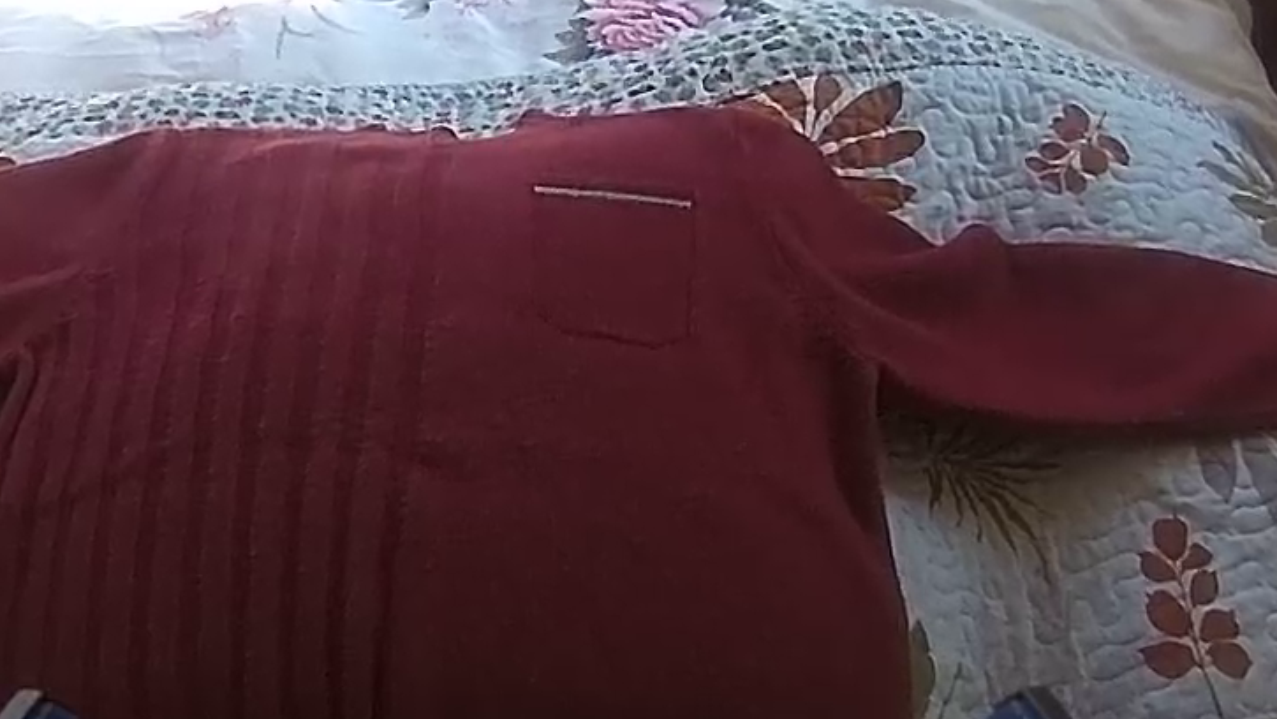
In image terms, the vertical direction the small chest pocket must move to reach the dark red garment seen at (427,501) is down.
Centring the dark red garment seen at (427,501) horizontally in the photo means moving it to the right.
